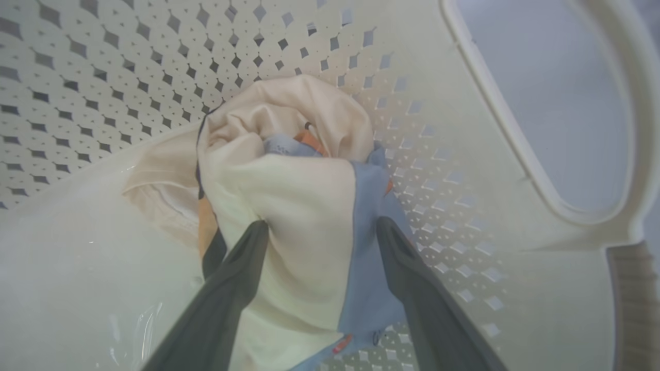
[request] Of the spot at x=88, y=301 and the spot at x=254, y=347, which has the smaller depth?
[reply] spot at x=254, y=347
[request] Roughly how far is the spot at x=88, y=301 from the spot at x=473, y=118 in the actual scene (cm)? Number only.
[reply] 22.3
[request] Which one is closer up, the spot at x=171, y=303 or the spot at x=473, y=118?
[reply] spot at x=473, y=118
[request] Depth estimate for the spot at x=381, y=325, please. Answer in cm. Number only.
[reply] 11.6
[request] Give the depth of the spot at x=116, y=249 relative to the camera. Answer in cm. Number only.
[reply] 15.0
[request] what depth is the spot at x=300, y=47 at
Answer in cm. Number only.
[reply] 12.3
[request] From the spot at x=116, y=249, how far is the spot at x=171, y=303 (cm)? Number only.
[reply] 4.7
